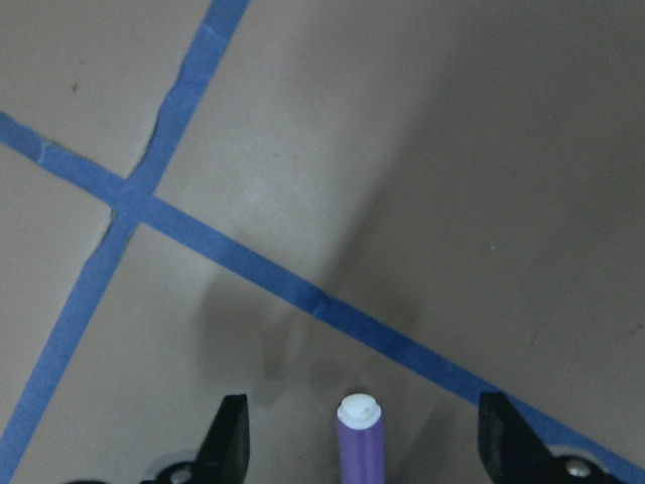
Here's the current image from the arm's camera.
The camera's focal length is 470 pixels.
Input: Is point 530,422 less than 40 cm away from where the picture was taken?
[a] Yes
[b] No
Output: a
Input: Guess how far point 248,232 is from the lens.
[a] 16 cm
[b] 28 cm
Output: a
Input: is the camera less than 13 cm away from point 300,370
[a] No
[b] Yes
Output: a
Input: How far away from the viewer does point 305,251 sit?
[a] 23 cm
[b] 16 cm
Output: b
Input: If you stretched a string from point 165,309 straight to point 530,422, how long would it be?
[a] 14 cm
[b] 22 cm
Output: a
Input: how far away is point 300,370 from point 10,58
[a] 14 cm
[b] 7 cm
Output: a
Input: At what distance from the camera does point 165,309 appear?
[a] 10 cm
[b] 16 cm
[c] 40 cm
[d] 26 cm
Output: b
